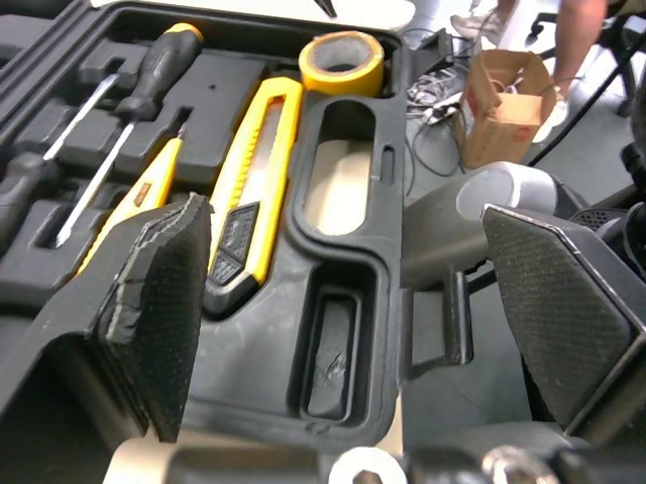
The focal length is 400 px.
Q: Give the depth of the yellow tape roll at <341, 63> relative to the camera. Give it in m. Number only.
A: 0.226
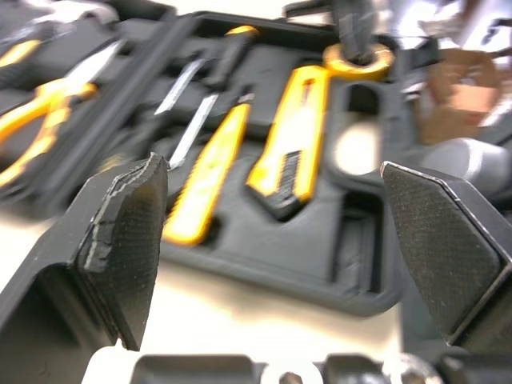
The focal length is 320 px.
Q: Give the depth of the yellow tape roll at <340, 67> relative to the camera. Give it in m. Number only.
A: 0.242
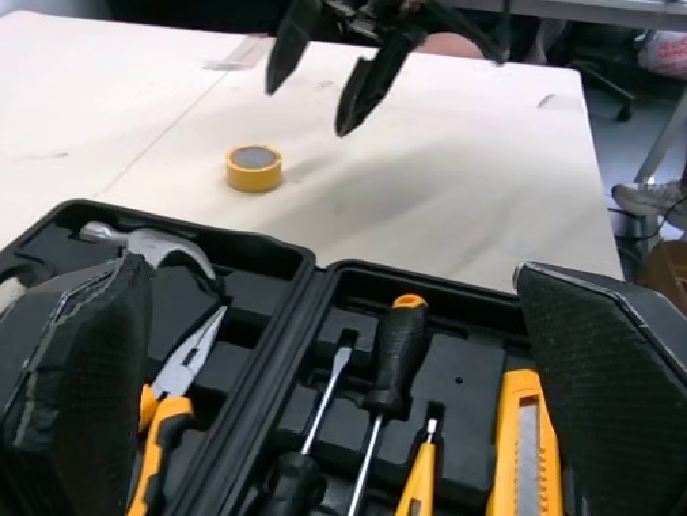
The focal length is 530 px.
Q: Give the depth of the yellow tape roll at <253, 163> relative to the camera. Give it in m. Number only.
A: 0.426
